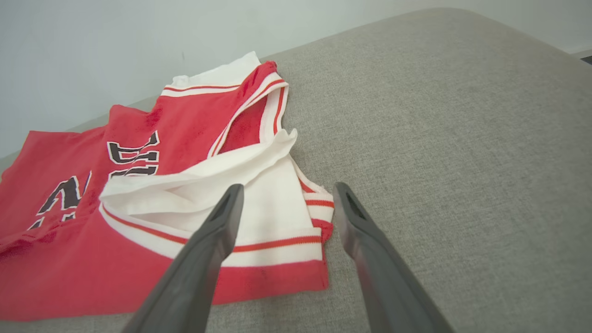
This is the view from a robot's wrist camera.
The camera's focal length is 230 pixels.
- distance camera the spot at (296, 218)
Report lengths in mm. Answer in a sentence.
- The distance between the camera and the spot at (296, 218) comes out to 140 millimetres.
- checking depth order, the spot at (443, 216) or the spot at (166, 288) nearer the camera? Answer in a sentence.
- When the spot at (443, 216) and the spot at (166, 288) are compared by distance to the camera, the closer is the spot at (166, 288).
- Which lies at a shorter distance from the camera: the spot at (420, 208) or the spot at (333, 105)? Answer in a sentence.
- Of the two, the spot at (420, 208) and the spot at (333, 105), the one nearest the camera is the spot at (420, 208).
- Checking: how far is the spot at (420, 208) from the spot at (166, 288)? Report lengths in mm. Answer in a sentence.
- The vector from the spot at (420, 208) to the spot at (166, 288) has a length of 132 millimetres.
- How much distance separates the camera from the spot at (242, 50)? Report lengths in mm. Answer in a sentence.
- From the viewpoint of this photo, the spot at (242, 50) is 500 millimetres away.
- Looking at this photo, what's the depth of the spot at (203, 41)? Report lengths in mm. Answer in a sentence.
- From the lens, the spot at (203, 41) is about 481 millimetres away.
